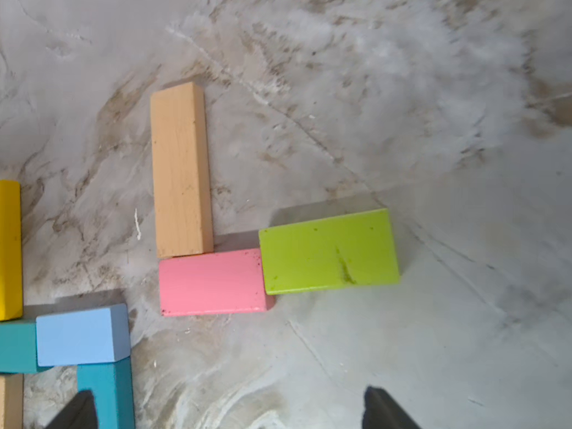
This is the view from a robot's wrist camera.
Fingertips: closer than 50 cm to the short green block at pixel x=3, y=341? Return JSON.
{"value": true}
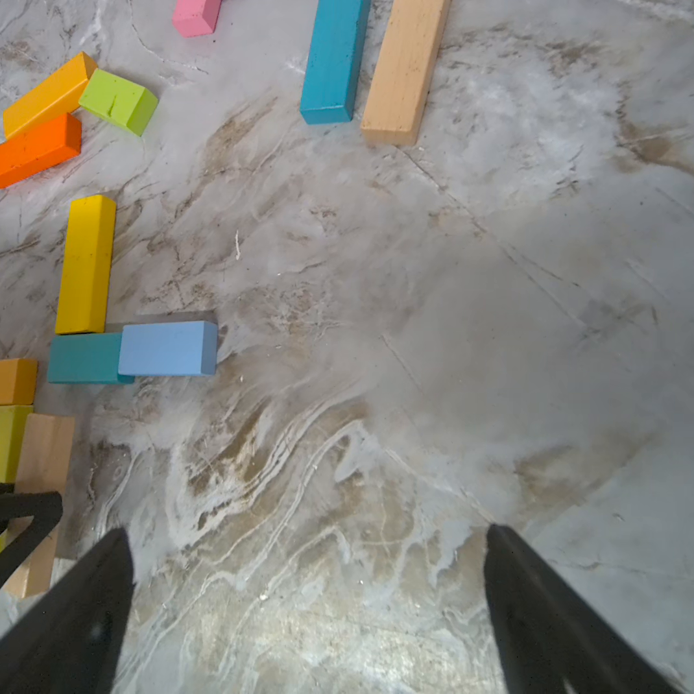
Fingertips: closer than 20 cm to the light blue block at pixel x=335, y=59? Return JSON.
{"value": false}
